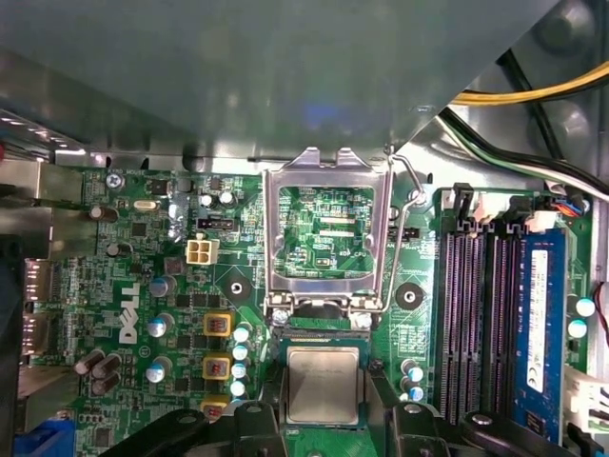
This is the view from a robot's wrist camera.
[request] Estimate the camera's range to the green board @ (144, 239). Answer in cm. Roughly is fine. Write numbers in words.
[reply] sixteen centimetres
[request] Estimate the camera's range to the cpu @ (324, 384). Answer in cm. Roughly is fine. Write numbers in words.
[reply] fifteen centimetres
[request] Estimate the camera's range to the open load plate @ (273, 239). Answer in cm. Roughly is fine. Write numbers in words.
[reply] fifteen centimetres
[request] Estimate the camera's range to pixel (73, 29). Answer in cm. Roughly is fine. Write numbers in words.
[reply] seven centimetres
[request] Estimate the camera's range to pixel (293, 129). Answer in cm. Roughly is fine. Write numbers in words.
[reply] twelve centimetres
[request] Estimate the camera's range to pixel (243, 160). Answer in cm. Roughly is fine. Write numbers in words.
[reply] seventeen centimetres
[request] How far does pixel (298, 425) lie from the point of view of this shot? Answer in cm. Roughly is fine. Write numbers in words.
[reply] sixteen centimetres
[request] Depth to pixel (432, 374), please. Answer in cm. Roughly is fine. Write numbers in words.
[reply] sixteen centimetres
